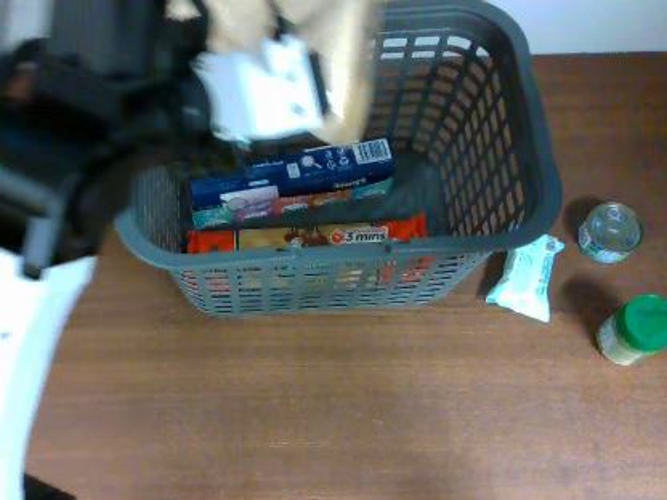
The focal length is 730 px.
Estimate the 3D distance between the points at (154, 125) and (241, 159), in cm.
8.4
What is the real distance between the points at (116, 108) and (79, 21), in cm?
4.4
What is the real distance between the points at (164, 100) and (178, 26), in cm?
6.8
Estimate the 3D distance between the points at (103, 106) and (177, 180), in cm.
15.0
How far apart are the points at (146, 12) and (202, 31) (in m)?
0.101
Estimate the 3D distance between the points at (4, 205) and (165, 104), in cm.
14.0
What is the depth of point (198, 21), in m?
0.465
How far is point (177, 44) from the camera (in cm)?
47.8
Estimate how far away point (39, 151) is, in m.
0.340
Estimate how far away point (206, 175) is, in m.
0.508
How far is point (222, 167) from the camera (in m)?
0.499
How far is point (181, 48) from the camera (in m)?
0.478
